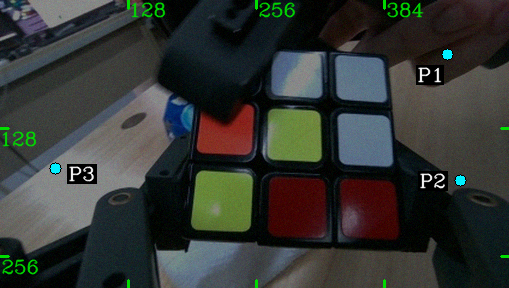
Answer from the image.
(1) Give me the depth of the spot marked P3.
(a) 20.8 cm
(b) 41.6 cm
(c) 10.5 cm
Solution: (b) 41.6 cm
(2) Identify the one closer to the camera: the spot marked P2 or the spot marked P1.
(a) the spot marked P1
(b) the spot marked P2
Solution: (a) the spot marked P1
